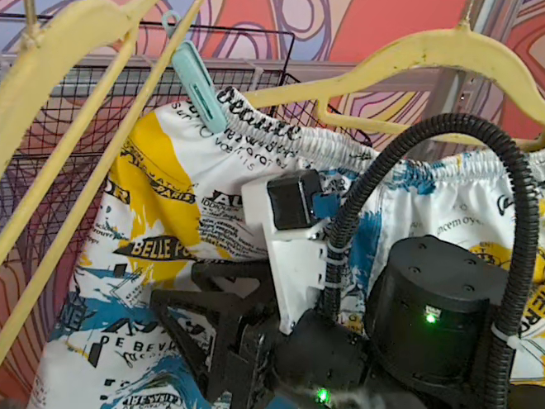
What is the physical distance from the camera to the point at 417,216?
1.235ft

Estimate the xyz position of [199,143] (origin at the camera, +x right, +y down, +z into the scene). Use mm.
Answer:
(-46, -36, 335)

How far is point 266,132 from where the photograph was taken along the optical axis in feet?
1.10

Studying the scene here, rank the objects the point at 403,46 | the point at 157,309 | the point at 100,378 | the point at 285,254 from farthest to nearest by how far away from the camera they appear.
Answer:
1. the point at 100,378
2. the point at 157,309
3. the point at 285,254
4. the point at 403,46

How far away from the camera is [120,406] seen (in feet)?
1.47

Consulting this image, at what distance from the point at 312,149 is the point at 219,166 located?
2.31 inches

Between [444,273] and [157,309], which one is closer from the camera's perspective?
[444,273]

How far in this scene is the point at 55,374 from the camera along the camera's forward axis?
43.3 centimetres

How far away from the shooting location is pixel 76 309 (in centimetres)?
41.1

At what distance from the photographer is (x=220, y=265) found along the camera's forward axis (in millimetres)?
384

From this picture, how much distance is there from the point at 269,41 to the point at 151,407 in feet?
1.33

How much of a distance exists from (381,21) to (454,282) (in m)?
0.52

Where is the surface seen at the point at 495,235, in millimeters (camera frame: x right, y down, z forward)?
(143, 15, 393)

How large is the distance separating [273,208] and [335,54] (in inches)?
17.49

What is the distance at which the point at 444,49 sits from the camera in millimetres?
331

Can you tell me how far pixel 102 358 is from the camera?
0.43m

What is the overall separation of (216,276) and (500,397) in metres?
0.17

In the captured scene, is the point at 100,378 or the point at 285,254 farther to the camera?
the point at 100,378

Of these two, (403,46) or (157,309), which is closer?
(403,46)

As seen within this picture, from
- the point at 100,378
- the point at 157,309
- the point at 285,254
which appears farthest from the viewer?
the point at 100,378

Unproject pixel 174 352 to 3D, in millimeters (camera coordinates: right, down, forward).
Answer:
(-78, 103, 437)

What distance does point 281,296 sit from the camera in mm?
355

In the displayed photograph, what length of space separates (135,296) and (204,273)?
0.06 meters
